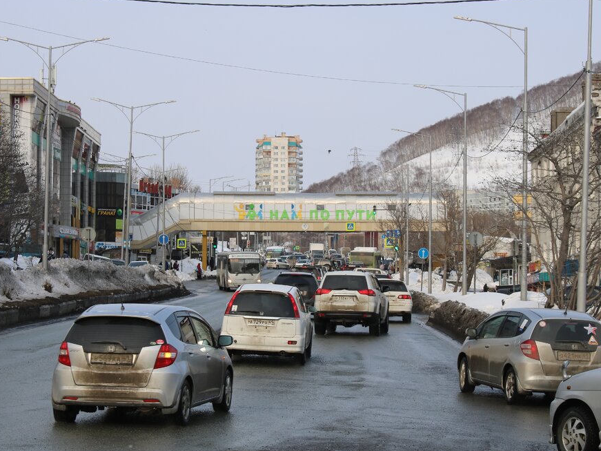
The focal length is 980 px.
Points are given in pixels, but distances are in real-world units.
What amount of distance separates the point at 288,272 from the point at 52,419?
2439 cm

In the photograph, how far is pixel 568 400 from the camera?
1024cm

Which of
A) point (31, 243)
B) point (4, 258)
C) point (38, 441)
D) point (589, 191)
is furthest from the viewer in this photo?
point (31, 243)

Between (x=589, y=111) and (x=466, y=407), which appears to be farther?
(x=589, y=111)

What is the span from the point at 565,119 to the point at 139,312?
55803 millimetres

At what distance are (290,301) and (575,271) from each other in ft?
37.8

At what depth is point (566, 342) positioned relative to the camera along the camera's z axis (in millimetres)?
14953

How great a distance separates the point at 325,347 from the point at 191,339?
43.8ft

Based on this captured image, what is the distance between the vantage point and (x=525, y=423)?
13.3 m

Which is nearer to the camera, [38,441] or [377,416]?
[38,441]

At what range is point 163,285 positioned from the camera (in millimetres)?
58570

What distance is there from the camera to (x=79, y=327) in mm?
11721

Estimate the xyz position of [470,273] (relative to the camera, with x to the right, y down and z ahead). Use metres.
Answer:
(11.80, 3.34, 67.90)

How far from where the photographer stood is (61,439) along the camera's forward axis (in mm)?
10450

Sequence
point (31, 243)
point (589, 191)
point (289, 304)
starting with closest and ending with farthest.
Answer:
point (289, 304)
point (589, 191)
point (31, 243)

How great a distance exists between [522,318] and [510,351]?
2.07ft

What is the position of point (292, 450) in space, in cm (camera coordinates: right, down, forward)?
(-9, 235, 1025)

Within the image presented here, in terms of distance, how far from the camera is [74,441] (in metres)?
10.3

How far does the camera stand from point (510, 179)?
31220 mm

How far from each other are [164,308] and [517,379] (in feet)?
18.9

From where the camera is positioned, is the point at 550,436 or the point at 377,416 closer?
the point at 550,436

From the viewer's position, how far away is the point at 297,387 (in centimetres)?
1648

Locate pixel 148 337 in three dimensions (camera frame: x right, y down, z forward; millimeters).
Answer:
(-1797, 1317, 11509)
